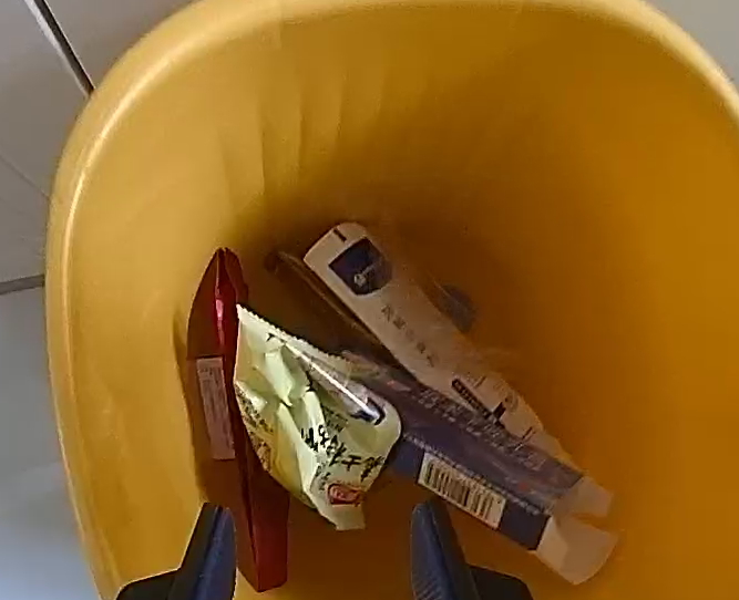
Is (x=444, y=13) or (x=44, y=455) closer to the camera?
(x=444, y=13)

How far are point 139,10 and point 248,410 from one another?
152 mm

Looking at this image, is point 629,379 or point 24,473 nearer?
point 629,379

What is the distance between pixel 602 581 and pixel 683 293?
0.353ft

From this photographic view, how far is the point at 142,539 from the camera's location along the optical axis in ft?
0.530

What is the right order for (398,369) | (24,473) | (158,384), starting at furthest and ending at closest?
(24,473)
(398,369)
(158,384)

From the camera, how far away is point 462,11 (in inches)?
7.41

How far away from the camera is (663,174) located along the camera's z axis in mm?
217

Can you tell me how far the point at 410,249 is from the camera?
0.344 metres

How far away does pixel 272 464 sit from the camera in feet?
0.827

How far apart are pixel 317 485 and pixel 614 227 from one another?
5.95 inches

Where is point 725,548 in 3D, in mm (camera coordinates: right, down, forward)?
(117, 78, 189)

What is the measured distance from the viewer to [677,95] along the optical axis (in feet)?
0.635

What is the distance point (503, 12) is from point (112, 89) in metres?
0.114

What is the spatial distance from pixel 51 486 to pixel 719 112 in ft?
2.008

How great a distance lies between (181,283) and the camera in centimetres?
26.2

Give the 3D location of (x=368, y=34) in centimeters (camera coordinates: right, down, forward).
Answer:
(0.1, -7.9, 19.3)

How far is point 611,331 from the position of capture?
0.273 meters

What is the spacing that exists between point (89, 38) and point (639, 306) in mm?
229

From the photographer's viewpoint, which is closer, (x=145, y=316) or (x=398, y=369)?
(x=145, y=316)

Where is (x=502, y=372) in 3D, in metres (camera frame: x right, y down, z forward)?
(0.068, 0.037, 0.344)

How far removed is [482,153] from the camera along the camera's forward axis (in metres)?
0.271

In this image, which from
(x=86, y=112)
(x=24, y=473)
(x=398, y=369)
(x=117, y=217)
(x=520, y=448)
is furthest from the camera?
(x=24, y=473)
